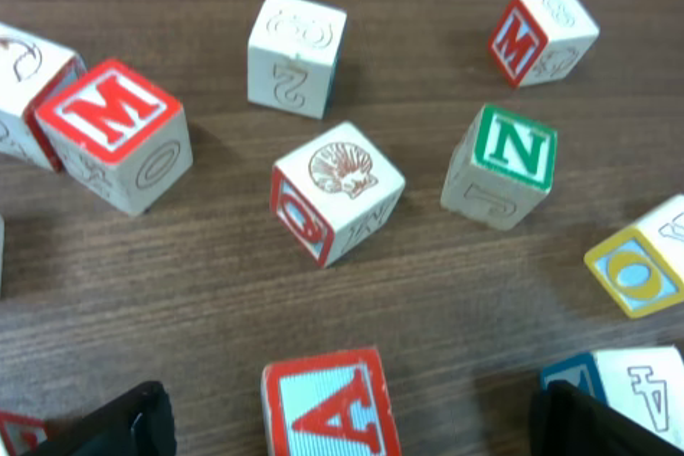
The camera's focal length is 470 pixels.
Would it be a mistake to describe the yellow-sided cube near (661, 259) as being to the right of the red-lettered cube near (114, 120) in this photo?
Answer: No.
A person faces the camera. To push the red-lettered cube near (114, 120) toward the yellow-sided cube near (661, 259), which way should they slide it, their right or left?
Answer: Left.
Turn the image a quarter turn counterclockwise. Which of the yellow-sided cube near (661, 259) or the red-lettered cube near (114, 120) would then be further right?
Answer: The yellow-sided cube.
